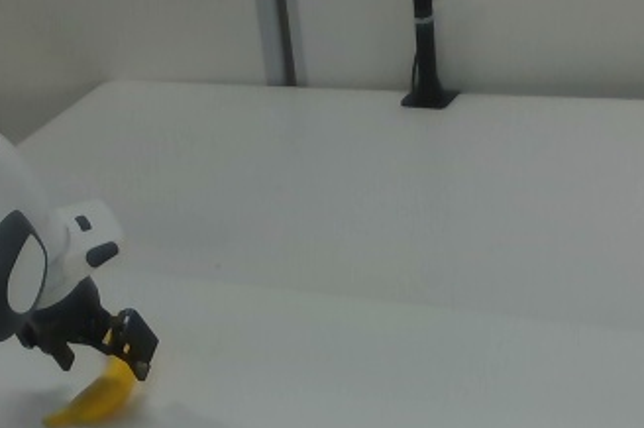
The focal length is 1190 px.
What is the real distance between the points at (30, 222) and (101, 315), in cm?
16.5
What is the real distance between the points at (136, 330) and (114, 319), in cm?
2.6
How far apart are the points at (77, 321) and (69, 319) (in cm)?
1.0
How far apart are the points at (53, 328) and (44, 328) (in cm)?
1.0
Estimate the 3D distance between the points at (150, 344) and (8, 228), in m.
0.253
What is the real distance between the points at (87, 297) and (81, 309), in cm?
1.3
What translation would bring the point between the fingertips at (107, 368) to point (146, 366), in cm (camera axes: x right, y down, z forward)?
4.6, -0.3, -3.7
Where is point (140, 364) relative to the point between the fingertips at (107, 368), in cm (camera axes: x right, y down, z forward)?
4.1, -0.5, -4.7
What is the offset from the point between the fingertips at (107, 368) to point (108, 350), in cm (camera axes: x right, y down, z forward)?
1.2, -1.9, -7.5
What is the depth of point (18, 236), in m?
0.996
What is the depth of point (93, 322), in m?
1.173
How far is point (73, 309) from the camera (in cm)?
113.9
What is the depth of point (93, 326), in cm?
117.8
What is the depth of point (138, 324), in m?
1.183
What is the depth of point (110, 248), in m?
1.114
